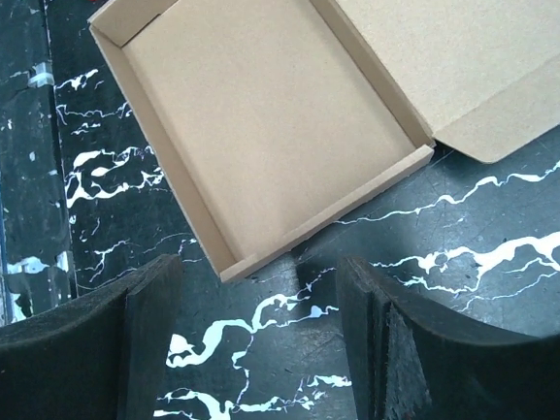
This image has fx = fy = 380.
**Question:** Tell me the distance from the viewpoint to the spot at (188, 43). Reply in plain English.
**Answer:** I'd estimate 0.270 metres.

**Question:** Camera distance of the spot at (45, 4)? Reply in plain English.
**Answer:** That's 0.325 metres.

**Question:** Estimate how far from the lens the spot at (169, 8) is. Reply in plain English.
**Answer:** The spot at (169, 8) sits about 0.278 metres away.

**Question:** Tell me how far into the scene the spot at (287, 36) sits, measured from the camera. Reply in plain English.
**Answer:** 0.248 metres or so.

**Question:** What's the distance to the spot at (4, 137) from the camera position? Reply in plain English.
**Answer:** 0.324 metres or so.

